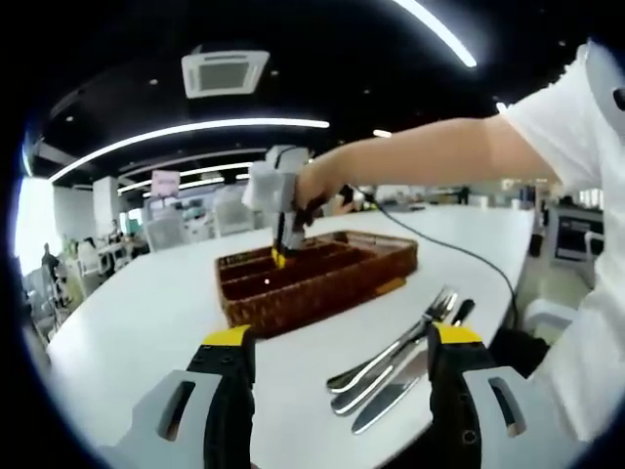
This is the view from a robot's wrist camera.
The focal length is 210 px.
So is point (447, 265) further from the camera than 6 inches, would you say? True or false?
true
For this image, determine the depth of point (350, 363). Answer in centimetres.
It's about 17 centimetres away.
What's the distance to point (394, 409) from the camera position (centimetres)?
Maybe 11 centimetres.
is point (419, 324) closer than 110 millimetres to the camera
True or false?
false
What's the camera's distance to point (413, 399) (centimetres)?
Depth: 12 centimetres.
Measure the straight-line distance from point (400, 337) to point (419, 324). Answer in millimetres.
I'd say 32 millimetres.
